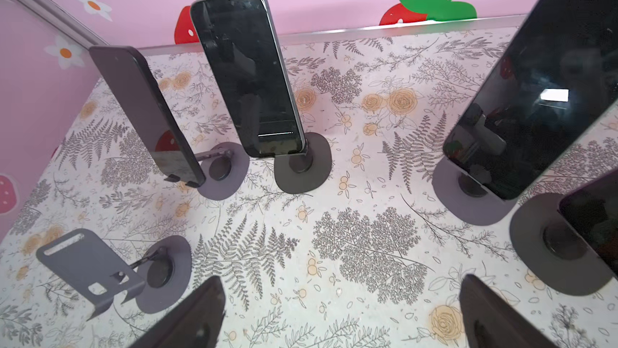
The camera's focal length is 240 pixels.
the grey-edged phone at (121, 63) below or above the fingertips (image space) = above
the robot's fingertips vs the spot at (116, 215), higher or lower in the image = lower
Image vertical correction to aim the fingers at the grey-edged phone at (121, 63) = up
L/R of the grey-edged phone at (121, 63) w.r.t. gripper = left
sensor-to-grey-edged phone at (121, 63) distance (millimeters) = 216
